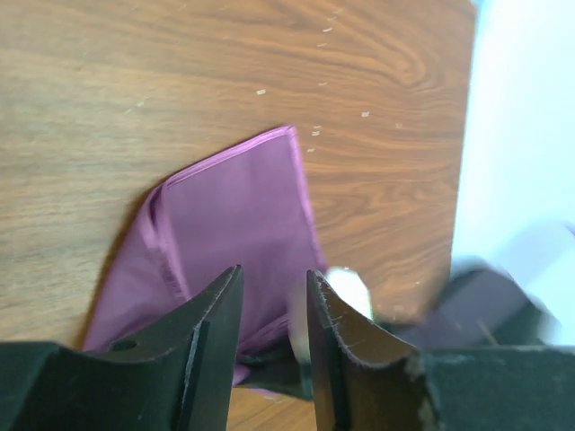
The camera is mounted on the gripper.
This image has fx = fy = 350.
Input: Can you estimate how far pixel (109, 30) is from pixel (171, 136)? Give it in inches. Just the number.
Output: 3.0
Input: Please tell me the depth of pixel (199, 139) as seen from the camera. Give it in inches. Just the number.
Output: 10.9
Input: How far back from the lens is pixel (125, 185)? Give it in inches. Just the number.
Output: 9.5
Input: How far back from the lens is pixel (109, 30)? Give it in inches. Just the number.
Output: 8.7
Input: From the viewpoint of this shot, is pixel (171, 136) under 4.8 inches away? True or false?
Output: false
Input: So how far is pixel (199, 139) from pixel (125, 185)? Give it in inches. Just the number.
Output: 2.7
